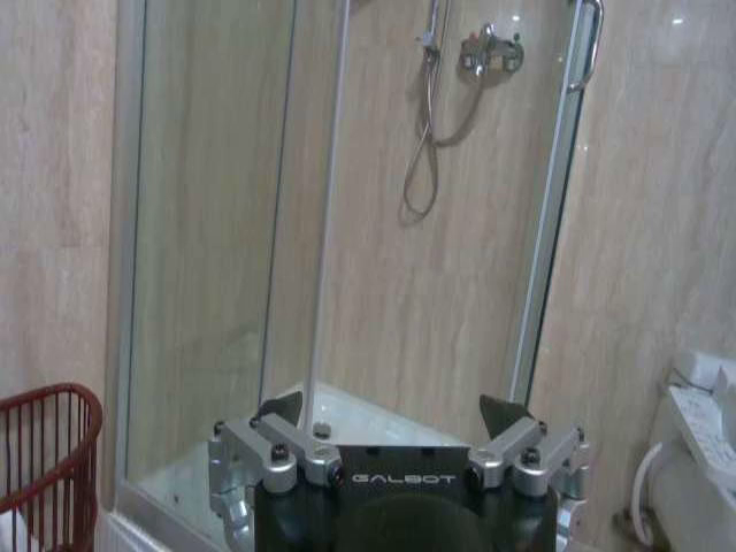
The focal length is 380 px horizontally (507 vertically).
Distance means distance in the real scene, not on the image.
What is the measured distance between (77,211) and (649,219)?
1463 millimetres

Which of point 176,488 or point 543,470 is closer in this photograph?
point 543,470

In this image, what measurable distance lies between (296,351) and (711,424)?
1241mm

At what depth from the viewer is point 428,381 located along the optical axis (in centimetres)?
138.0

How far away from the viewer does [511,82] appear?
4.100 feet

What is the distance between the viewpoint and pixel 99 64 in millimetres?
724

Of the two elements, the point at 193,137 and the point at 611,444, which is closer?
the point at 193,137

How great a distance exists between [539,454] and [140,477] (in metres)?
0.997

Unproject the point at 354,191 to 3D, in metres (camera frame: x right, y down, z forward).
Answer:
(-0.073, -0.249, 1.456)

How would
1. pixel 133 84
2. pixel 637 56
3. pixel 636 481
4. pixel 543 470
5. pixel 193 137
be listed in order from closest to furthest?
1. pixel 543 470
2. pixel 133 84
3. pixel 193 137
4. pixel 636 481
5. pixel 637 56

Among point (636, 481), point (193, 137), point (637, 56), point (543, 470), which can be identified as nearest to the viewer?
point (543, 470)

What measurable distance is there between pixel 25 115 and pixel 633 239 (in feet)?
4.857

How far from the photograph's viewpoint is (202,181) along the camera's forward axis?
2.858 ft

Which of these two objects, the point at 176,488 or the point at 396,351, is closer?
the point at 176,488

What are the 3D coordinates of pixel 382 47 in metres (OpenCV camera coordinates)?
(0.033, -0.640, 1.396)

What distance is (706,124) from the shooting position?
1.073m

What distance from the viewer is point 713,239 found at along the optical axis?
107.8 cm

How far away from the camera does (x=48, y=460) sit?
721 mm

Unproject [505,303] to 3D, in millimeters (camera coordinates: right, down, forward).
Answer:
(449, 66, 1277)

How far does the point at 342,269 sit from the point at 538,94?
0.830 m

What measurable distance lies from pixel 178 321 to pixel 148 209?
0.213m

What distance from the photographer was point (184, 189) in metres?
0.865

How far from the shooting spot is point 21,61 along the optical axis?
62.4 centimetres
